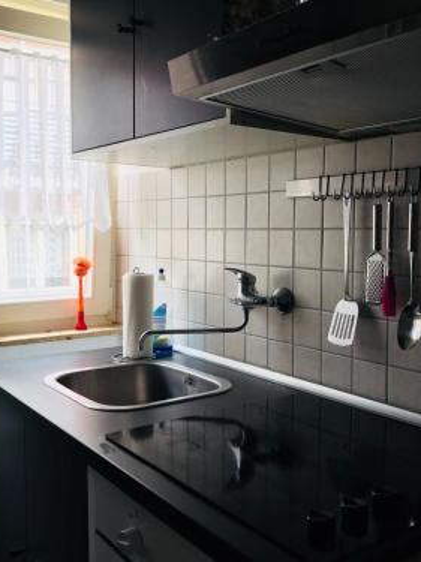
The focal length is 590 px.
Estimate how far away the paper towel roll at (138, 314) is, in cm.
184.4
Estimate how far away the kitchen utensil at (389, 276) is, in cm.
127.1
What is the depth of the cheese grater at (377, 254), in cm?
130.4
